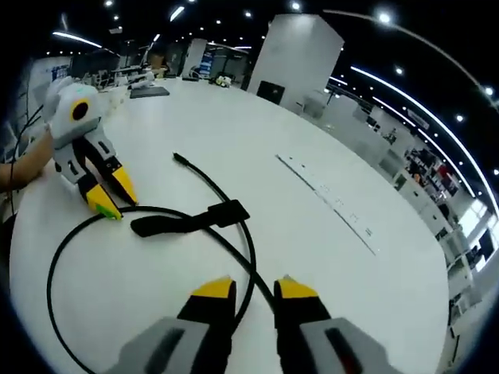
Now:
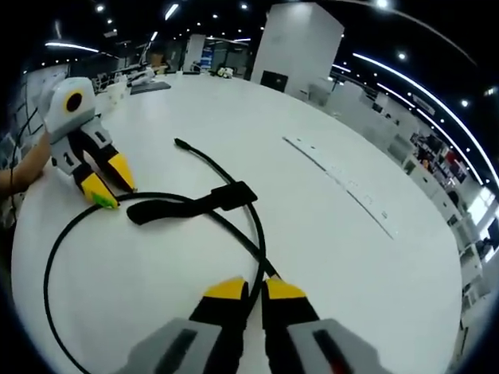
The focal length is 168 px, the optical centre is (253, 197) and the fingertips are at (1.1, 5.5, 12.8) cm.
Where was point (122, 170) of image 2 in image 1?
[125, 184]
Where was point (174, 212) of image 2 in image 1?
[174, 228]
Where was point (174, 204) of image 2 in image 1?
[174, 220]
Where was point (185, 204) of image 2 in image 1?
[183, 220]
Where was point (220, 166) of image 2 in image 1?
[215, 183]
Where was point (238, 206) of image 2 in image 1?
[232, 223]
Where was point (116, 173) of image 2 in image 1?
[120, 186]
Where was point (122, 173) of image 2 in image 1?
[126, 186]
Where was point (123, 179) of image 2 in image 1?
[127, 192]
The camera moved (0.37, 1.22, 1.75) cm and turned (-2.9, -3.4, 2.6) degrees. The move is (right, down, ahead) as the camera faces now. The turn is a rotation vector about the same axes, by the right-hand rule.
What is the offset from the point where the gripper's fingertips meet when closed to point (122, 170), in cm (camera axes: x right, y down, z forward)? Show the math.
Same point in image 1: (125, 184)
Lens distortion: too large to triangulate
Depth by eye ≈ 14.1 cm
Right of the camera ≈ -14.4 cm
Down from the camera ≈ -3.0 cm
Offset = (right, down, depth) - fingertips = (-14.4, -3.0, 14.1) - (1.1, 5.5, 12.8) = (-15.5, -8.5, 1.3) cm
Between the fingers? no
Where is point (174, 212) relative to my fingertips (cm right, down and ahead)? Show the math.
Same point in image 1: (174, 228)
Lens distortion: too large to triangulate
Depth by eye ≈ 14.4 cm
Right of the camera ≈ -7.3 cm
Down from the camera ≈ 1.4 cm
Offset = (right, down, depth) - fingertips = (-7.3, 1.4, 14.4) - (1.1, 5.5, 12.8) = (-8.4, -4.1, 1.6) cm
Between the fingers? no
